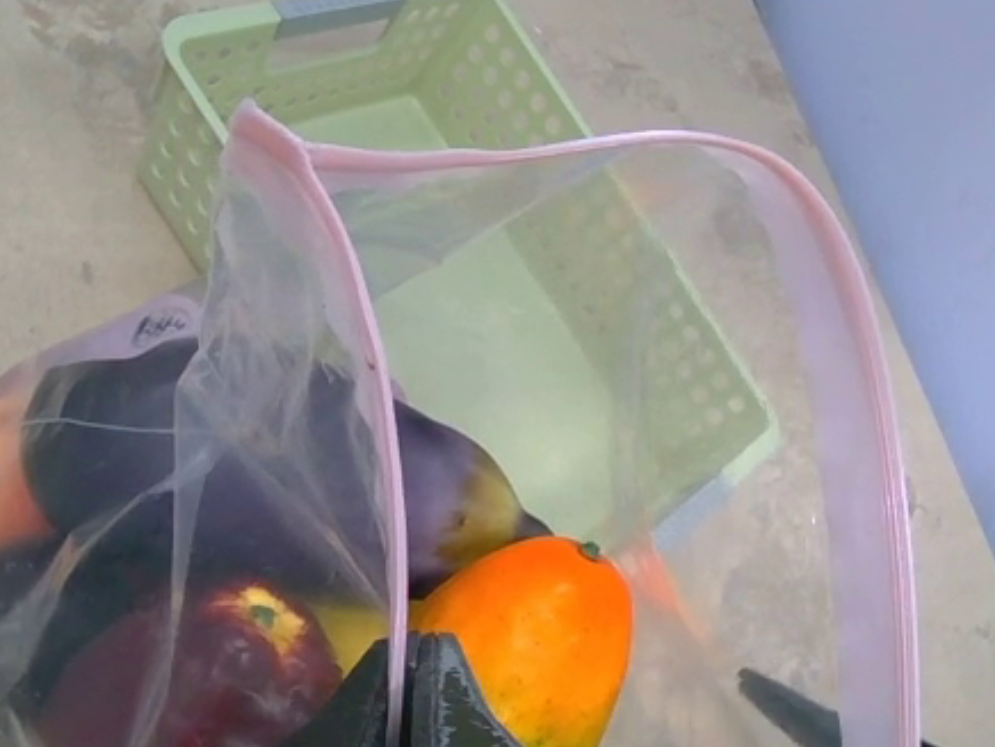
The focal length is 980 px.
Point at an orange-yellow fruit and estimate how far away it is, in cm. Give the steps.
Pixel: (537, 608)
Opposite edges: (481, 561), (613, 706)
Span in pixels = √((613 − 481)² + (706 − 561)²) = 196 px
Actual span ≈ 4.9 cm
Distance = focal length × actual span ÷ span in pixels = 980 × 4.9 ÷ 196 = 24.5 cm
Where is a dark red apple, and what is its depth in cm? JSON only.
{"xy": [174, 734], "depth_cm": 21.0}
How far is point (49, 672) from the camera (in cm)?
23.3
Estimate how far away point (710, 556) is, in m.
0.579
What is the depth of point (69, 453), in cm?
25.6
